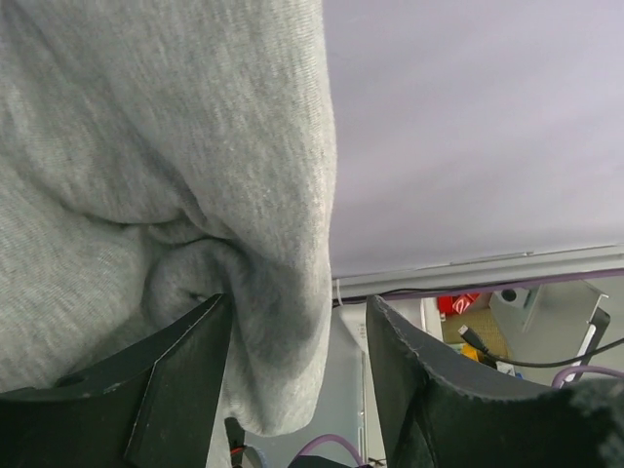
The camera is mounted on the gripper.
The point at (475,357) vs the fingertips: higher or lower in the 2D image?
Lower
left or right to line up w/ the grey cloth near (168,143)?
Left!
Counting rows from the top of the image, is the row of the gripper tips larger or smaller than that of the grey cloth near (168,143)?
Larger
